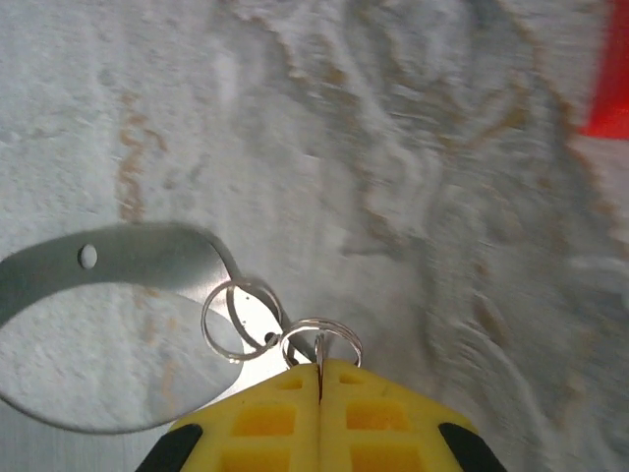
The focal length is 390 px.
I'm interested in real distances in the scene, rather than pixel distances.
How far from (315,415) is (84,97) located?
13.8 centimetres

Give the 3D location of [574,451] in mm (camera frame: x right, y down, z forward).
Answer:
(63, 53, 93)

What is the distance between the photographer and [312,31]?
0.377 ft

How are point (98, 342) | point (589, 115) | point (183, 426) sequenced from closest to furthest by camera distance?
point (183, 426) → point (589, 115) → point (98, 342)

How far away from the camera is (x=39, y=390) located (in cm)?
14.2

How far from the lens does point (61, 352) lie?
139 millimetres

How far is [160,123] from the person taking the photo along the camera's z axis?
0.129m

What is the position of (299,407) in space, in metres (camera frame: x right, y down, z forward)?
(-0.003, 0.031, 0.070)

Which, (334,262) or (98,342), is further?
(98,342)

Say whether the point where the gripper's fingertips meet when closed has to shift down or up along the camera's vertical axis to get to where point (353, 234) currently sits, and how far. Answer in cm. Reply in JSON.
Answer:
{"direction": "up", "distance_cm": 3.6}

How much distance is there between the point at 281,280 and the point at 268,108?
0.174 feet

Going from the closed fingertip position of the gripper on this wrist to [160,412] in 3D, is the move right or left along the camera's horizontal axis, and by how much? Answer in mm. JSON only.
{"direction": "left", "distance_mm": 53}

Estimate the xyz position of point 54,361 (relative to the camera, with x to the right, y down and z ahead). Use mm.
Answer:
(-96, 46, 140)

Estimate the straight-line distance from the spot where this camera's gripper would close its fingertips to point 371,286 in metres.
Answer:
0.030

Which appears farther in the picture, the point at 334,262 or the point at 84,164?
the point at 84,164

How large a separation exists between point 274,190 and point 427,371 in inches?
2.66

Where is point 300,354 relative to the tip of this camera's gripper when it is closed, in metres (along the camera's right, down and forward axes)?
(-0.006, 0.000, 0.020)

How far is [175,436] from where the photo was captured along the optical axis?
0.201 feet

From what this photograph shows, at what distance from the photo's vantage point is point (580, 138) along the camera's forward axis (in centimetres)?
9.5

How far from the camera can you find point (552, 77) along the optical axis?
0.097 metres

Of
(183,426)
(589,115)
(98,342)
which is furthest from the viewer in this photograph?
(98,342)

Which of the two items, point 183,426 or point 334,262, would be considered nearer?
point 183,426

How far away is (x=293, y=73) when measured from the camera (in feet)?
0.381

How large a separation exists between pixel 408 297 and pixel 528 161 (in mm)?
47

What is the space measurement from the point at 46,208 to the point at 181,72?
7.3cm

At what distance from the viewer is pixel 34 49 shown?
0.146m
